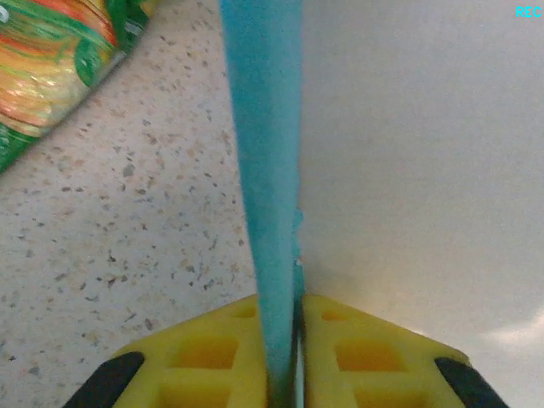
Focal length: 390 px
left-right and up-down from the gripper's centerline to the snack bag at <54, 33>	82 mm left / 55 mm up
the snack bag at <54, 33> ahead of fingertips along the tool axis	72 mm
